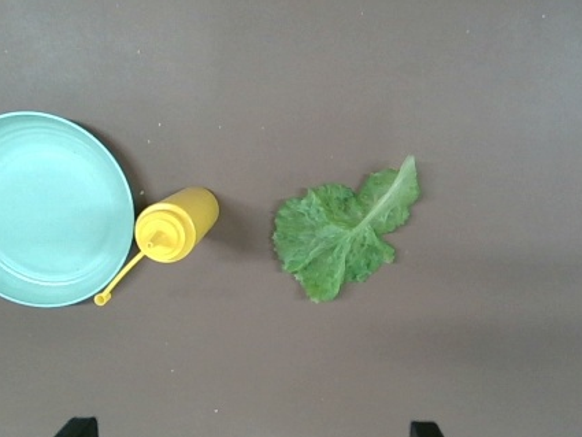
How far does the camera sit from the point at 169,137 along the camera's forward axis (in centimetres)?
54.0

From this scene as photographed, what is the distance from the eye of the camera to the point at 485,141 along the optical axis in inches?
20.98

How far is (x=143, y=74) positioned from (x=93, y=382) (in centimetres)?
34.0

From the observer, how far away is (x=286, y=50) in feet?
1.714

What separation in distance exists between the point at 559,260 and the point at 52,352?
0.558 metres

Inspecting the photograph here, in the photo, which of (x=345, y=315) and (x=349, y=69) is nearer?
(x=349, y=69)

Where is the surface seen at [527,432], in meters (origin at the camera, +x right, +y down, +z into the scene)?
(0.268, 0.242, 0.585)

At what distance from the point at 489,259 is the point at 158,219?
346 mm

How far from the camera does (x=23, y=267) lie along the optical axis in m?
0.559

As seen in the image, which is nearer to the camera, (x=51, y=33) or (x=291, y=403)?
(x=51, y=33)

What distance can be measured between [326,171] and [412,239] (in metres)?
0.114

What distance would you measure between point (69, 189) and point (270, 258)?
21.9cm

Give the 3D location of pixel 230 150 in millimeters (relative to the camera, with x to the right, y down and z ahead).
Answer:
(-61, -69, 540)

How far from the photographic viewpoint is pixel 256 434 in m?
0.594

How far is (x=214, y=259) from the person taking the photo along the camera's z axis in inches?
22.06

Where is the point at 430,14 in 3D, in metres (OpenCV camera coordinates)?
(0.134, -0.195, 0.514)

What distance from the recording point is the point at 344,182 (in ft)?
1.783

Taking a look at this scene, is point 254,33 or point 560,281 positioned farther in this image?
point 560,281

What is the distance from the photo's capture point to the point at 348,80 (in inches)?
20.70

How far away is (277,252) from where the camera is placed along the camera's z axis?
1.813ft

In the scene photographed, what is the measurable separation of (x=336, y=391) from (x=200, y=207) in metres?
0.266
